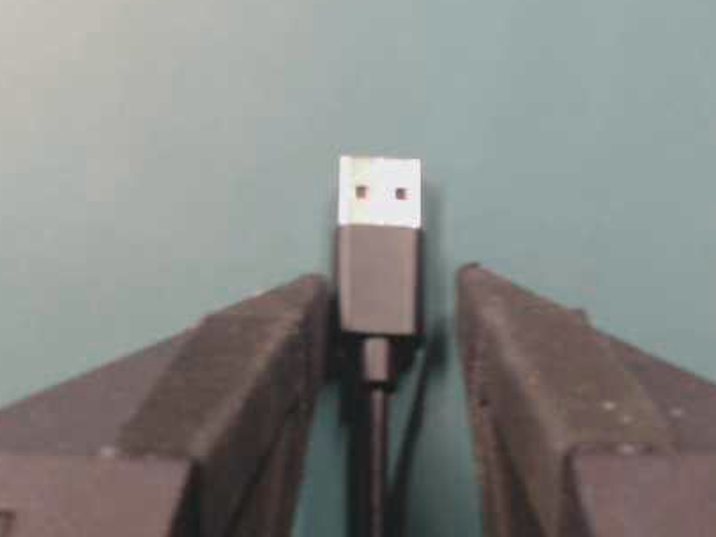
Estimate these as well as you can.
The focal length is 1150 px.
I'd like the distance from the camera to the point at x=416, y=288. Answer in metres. 0.155 m.
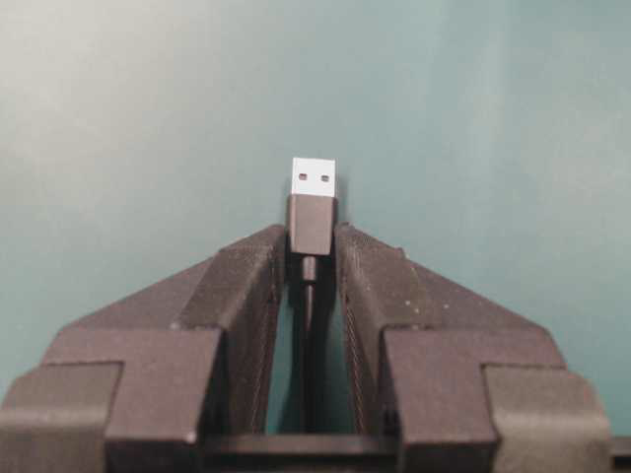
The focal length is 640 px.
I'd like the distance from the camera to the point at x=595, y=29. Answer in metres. 0.159 m.
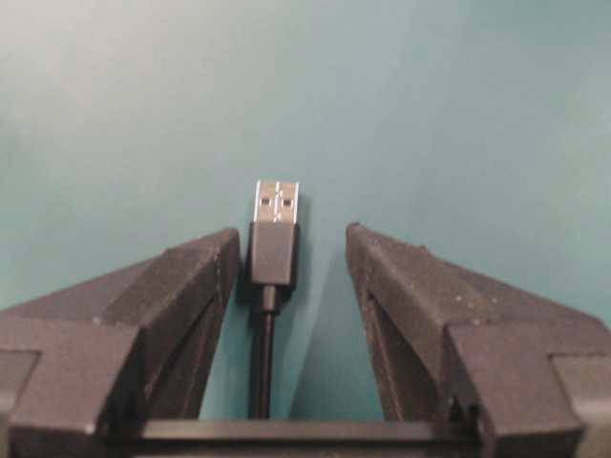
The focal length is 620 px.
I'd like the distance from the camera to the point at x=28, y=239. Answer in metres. 0.157 m.
